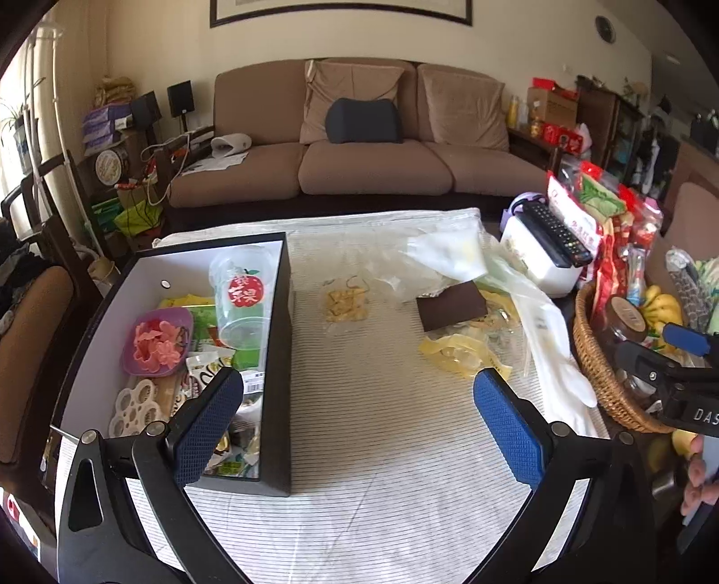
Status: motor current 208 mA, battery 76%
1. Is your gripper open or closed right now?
It's open.
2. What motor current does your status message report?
208 mA
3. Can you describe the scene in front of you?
I'm in a living room, facing a table covered with a pale striped cloth, with a brown sofa behind it. On the left of the table is a dark-edged box full of small items, and clear and yellowish plastic packaging lies to the right of it. A wicker basket with bananas and packaged goods is at the right.
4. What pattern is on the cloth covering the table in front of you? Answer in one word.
Stripes
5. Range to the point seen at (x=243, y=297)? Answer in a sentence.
The depth is 31.4 centimetres.
